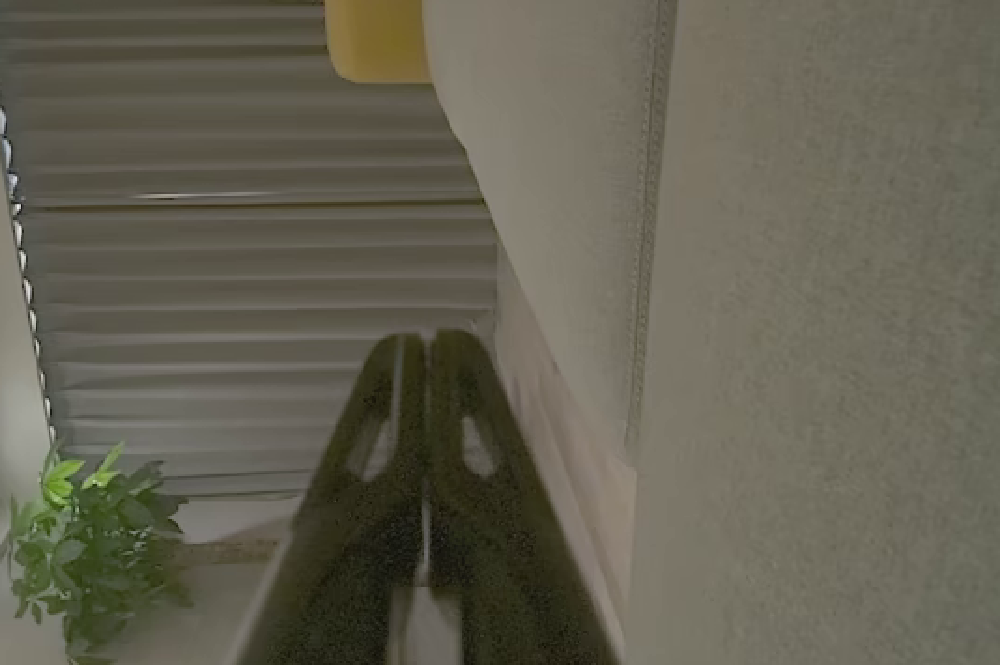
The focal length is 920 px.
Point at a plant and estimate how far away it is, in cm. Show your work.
Location: (96, 533)
Opposite edges: (10, 568), (174, 555)
Size in pixels = √((174 - 10)² + (568 - 555)²) = 165 px
Actual size ≈ 60.7 cm
Depth = focal length × actual size / size in pixels = 920 × 60.7 / 165 = 338.4 cm
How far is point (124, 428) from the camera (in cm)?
424.1
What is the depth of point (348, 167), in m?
3.86
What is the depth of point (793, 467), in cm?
25.9
